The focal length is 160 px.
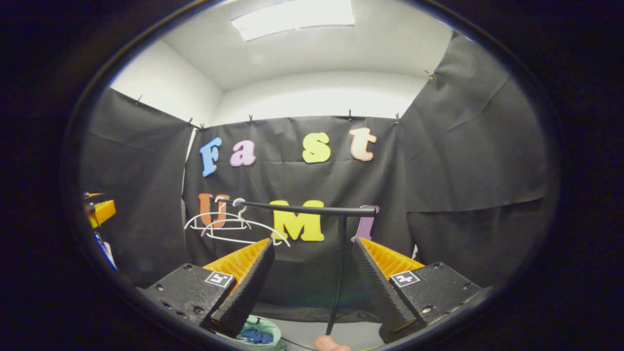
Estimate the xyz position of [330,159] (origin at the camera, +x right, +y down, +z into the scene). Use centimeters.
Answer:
(11.9, -15.7, 106.0)

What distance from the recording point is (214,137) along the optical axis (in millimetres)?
1113

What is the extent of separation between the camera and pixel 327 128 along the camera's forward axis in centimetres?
112.7

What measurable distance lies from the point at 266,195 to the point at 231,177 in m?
0.315

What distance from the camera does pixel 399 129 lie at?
3.539 feet

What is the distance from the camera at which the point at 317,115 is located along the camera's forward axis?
3.894 ft

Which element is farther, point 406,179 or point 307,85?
point 307,85

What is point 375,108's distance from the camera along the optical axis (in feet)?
5.451

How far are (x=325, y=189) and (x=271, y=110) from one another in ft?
4.981

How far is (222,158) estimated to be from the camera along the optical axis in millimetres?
1053

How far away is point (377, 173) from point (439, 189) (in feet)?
1.565

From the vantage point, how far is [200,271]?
0.066m

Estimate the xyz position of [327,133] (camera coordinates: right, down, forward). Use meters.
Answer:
(0.107, -0.383, 1.112)

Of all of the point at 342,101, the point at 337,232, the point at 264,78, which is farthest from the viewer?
the point at 264,78

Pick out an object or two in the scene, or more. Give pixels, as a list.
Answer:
- green hamper [265,327]

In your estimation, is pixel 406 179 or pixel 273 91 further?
pixel 273 91

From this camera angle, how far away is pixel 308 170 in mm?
1035

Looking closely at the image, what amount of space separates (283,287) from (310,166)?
104.4cm
